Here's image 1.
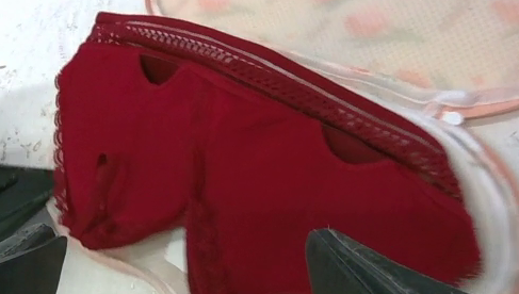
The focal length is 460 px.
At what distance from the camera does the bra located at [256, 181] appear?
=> 254 millimeters
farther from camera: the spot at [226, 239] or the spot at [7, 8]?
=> the spot at [7, 8]
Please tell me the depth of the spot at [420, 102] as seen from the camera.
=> 286 millimeters
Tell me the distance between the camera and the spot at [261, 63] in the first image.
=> 261 millimeters
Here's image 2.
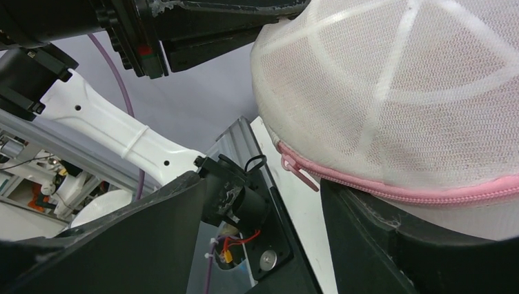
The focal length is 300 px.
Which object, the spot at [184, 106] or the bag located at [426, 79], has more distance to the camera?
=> the spot at [184, 106]
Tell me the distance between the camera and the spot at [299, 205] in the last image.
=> 452 millimeters
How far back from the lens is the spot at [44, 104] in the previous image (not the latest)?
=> 385 millimeters
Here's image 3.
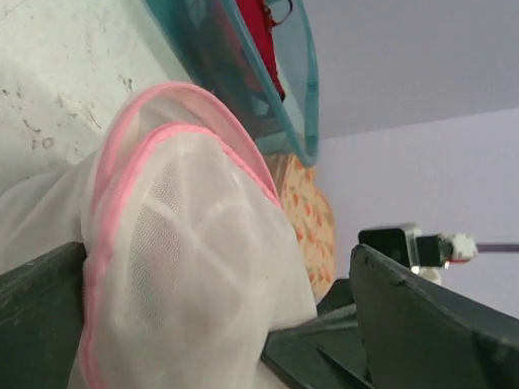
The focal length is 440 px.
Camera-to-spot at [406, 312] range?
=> 100 millimeters
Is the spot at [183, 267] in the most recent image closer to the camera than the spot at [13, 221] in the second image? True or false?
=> true
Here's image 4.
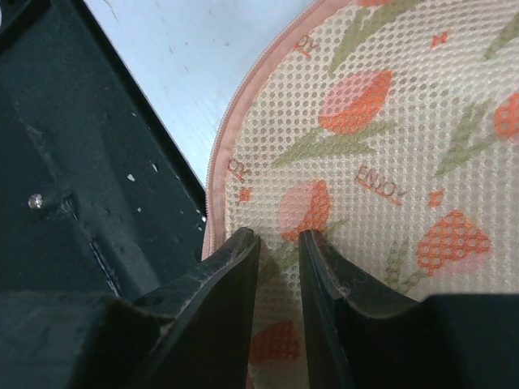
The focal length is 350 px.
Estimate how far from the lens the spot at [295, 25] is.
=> 138 millimeters
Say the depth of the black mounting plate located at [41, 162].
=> 198 millimeters
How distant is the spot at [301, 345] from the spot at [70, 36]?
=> 195 millimeters
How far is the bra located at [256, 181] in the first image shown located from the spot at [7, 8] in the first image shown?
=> 361 millimeters
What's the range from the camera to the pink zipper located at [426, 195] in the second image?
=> 94 millimeters
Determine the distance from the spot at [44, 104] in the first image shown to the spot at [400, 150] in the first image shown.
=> 296 millimeters
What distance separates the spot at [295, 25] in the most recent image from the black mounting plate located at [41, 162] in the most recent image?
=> 153 millimeters
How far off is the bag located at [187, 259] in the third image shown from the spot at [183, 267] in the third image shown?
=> 3 millimeters
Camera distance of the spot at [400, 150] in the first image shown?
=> 246 millimeters
